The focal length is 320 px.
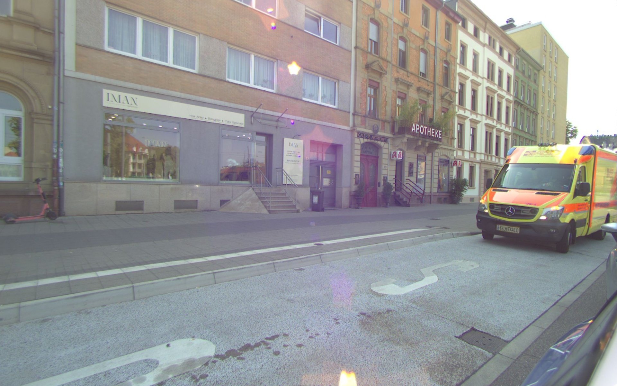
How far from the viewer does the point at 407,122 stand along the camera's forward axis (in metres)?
20.7

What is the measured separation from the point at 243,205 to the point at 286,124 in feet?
15.2

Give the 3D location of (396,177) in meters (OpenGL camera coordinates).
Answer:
(6.21, 0.80, -21.44)

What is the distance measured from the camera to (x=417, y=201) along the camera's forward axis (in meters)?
21.4

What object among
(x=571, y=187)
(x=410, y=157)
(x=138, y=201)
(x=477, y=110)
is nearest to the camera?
(x=571, y=187)

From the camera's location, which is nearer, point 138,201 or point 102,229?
point 102,229

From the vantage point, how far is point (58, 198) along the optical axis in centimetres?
1009

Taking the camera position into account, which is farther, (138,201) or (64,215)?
(138,201)

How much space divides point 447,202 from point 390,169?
7829 mm

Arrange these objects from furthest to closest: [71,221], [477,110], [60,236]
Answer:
[477,110], [71,221], [60,236]

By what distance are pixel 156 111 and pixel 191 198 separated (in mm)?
3417

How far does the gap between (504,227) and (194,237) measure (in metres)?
7.49

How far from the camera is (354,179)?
61.7 ft

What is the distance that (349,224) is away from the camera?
10.2 meters

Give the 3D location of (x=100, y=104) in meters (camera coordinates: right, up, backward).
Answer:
(-6.91, 2.77, -10.81)

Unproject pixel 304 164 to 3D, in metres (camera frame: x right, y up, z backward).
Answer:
(0.01, 1.22, -16.59)

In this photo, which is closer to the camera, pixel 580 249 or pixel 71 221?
pixel 580 249

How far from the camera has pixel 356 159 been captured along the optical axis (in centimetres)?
1885

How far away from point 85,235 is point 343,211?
10.8 metres

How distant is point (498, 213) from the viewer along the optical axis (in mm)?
8113

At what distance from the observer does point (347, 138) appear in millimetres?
18612

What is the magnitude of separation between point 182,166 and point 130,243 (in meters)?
6.46

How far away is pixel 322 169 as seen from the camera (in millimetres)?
18156
